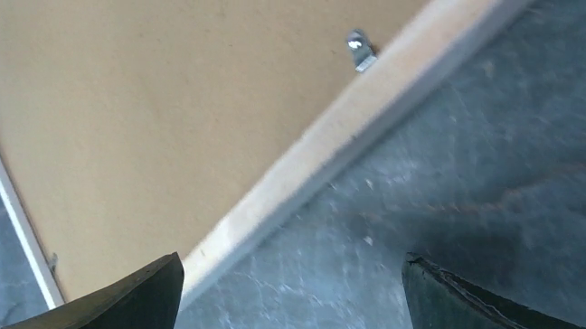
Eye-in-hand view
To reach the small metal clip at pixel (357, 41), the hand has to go right.
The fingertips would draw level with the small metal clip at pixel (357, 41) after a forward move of 65 mm.
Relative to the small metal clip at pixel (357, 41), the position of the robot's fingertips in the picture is lower.
